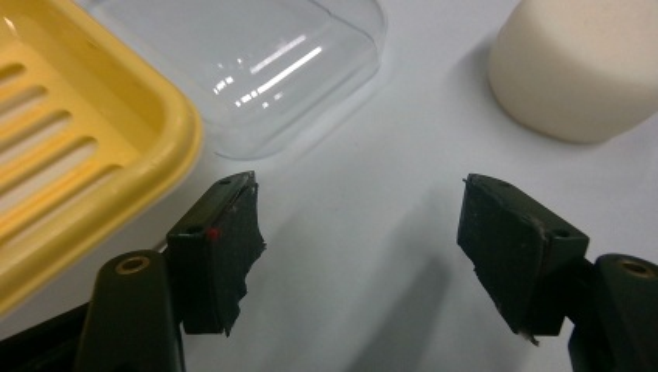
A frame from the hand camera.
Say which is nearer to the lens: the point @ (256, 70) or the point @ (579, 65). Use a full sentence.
Depth-wise, of the point @ (256, 70) and the point @ (579, 65), the nearer is the point @ (579, 65).
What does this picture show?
A black two-fingered gripper is open over a pale surface, with a slotted yellow tray, a clear plastic container and a rounded cream-coloured object nearby.
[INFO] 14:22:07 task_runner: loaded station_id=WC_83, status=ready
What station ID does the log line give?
The station ID is WC_83.
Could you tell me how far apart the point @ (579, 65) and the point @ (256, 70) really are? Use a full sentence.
The distance from the point @ (579, 65) to the point @ (256, 70) is 12.5 cm.
